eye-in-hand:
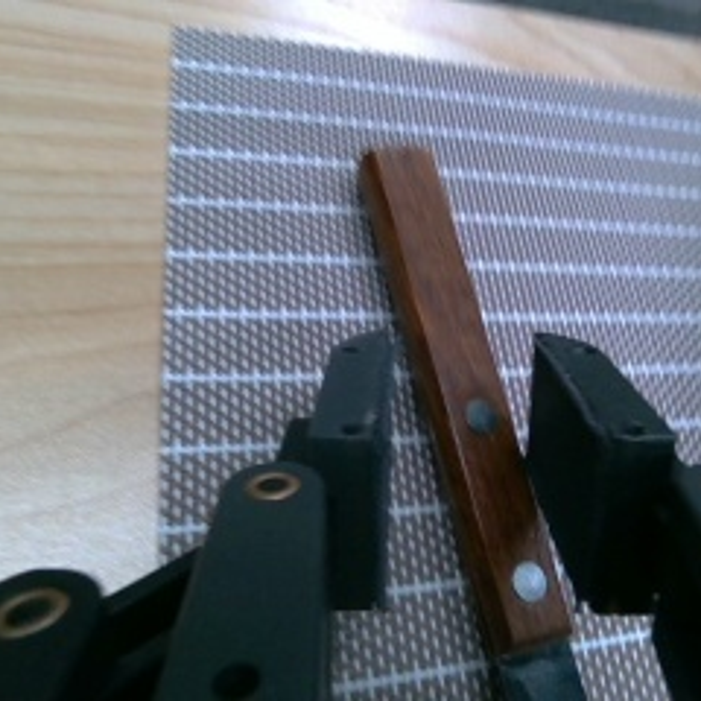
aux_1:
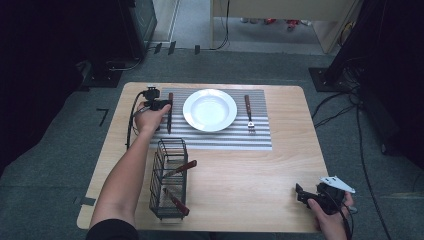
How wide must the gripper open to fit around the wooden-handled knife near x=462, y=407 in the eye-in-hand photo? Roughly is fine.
Approx. 13 millimeters

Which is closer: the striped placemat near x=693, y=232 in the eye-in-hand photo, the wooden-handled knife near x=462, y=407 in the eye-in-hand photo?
The wooden-handled knife

